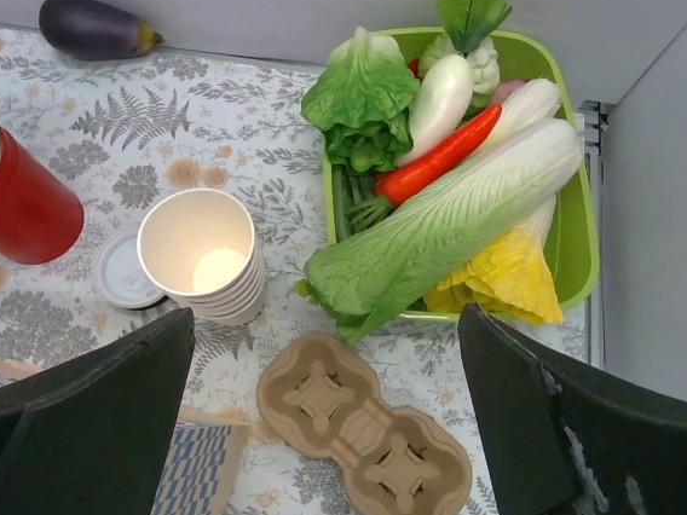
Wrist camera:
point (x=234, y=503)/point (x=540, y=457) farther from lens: Point (x=234, y=503).
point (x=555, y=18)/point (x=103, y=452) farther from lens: Point (x=555, y=18).
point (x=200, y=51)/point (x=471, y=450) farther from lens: Point (x=200, y=51).
